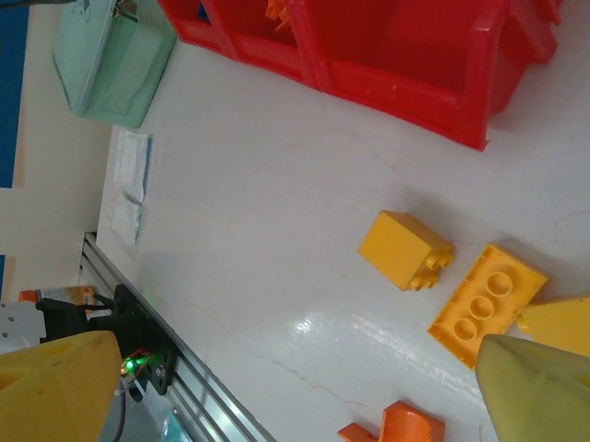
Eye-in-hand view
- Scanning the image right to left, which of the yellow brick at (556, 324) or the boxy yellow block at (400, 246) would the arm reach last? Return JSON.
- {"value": "the boxy yellow block"}
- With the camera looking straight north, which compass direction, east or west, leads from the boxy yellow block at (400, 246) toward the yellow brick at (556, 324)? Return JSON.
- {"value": "east"}
